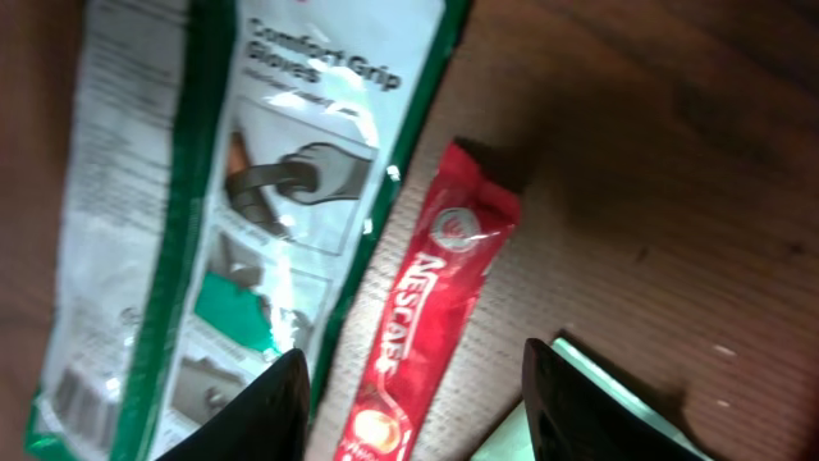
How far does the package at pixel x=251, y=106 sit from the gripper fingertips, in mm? 100
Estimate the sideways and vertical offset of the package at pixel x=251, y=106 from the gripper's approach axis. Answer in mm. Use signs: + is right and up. (-51, 51)
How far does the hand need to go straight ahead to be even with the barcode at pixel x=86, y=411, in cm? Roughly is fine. 7
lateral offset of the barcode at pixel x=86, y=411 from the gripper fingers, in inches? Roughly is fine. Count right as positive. -6
